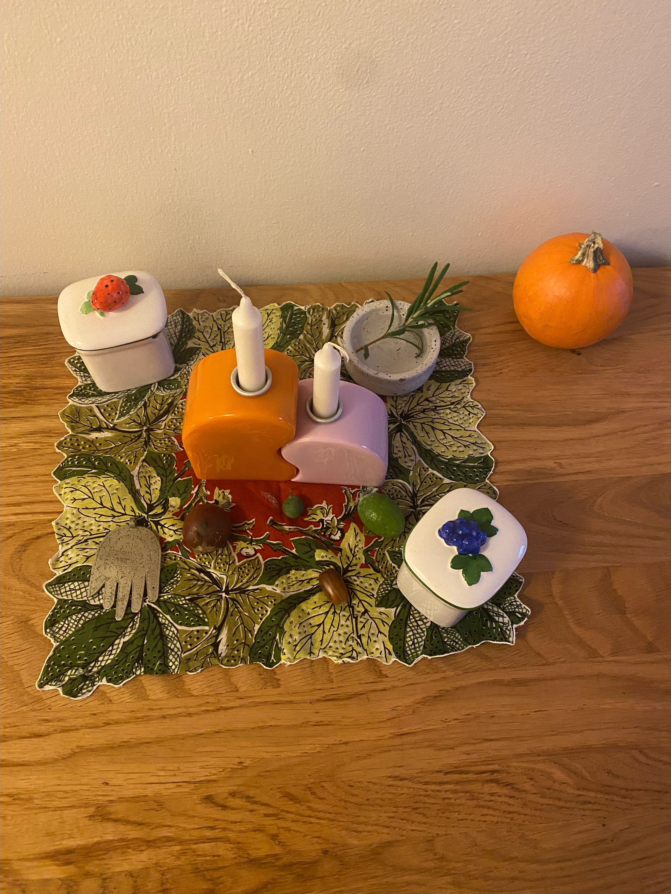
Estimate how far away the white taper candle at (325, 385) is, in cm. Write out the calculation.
Opposite edges: (328, 342), (324, 419)
Real size ≈ 7.9 cm
Size in pixels = √((328 − 324)² + (419 − 342)²) = 77 px
Focal length ≈ 540 px
Depth = focal length × real size / size in pixels = 540 × 7.9 / 77 = 55.4 cm
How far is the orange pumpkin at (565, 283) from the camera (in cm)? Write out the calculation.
Opposite edges: (513, 289), (633, 289)
Real size ≈ 15.4 cm
Size in pixels = 633 − 513 = 120 px
Depth = focal length × real size / size in pixels = 540 × 15.4 / 120 = 69.3 cm
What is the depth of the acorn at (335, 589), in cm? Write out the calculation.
Opposite edges: (325, 569), (342, 603)
Real size ≈ 4.1 cm
Size in pixels = √((342 − 325)² + (603 − 569)²) = 38 px
Depth = focal length × real size / size in pixels = 540 × 4.1 / 38 = 58.3 cm
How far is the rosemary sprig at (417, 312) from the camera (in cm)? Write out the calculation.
Opposite edges: (357, 352), (466, 281)
Real size ≈ 17.2 cm
Size in pixels = √((466 − 357)² + (352 − 281)²) = 130 px
Depth = focal length × real size / size in pixels = 540 × 17.2 / 130 = 71.4 cm
